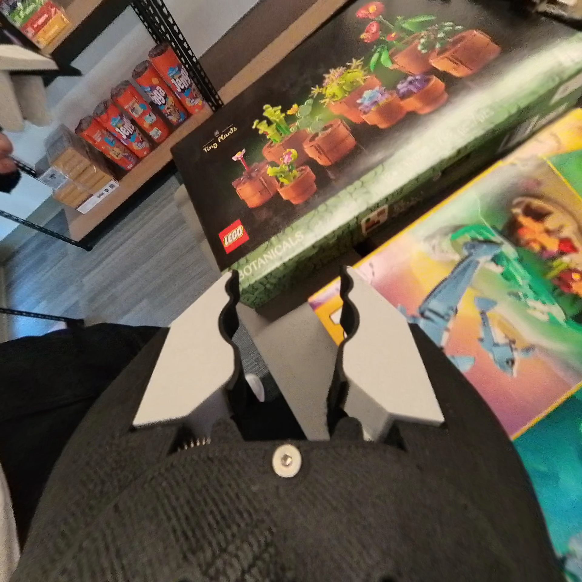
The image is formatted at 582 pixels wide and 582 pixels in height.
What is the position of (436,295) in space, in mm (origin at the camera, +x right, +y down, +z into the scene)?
(109, 3, 183)

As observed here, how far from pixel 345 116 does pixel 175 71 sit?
1.580m

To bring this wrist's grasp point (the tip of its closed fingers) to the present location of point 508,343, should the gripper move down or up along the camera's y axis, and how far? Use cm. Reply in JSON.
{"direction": "down", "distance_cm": 4.8}

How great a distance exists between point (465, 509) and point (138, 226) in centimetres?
181.3

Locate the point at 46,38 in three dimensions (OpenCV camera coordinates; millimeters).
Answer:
(-945, -978, 944)

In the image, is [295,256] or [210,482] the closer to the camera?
[210,482]

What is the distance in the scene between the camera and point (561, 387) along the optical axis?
0.147m

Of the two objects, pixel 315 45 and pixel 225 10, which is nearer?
pixel 315 45

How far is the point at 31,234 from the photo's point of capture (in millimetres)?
1886

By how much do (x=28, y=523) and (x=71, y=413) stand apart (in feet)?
0.258

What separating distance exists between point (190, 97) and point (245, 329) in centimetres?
139.0

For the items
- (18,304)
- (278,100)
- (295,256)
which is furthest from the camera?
(18,304)

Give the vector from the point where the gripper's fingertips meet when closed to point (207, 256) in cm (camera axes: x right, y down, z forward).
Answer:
(-11.8, -3.6, 19.5)

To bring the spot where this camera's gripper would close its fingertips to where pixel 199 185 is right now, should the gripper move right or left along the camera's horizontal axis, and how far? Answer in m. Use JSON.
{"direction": "left", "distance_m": 0.112}

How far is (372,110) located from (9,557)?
459mm

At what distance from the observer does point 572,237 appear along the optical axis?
0.166 m

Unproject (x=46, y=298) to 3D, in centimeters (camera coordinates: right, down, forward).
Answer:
(-160.9, 5.1, 160.5)

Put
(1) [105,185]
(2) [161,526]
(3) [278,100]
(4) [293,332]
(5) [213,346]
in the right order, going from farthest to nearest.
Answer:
(1) [105,185], (3) [278,100], (4) [293,332], (5) [213,346], (2) [161,526]

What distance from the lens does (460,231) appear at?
7.52 inches

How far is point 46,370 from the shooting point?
0.251m

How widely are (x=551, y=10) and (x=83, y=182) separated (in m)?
1.942

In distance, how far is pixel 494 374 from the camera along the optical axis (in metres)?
0.159

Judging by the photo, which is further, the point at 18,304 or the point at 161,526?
the point at 18,304

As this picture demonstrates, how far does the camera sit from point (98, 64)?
1.423 m

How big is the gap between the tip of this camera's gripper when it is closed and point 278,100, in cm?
26.7

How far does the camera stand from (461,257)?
0.185 m

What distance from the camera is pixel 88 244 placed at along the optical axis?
1.579 meters
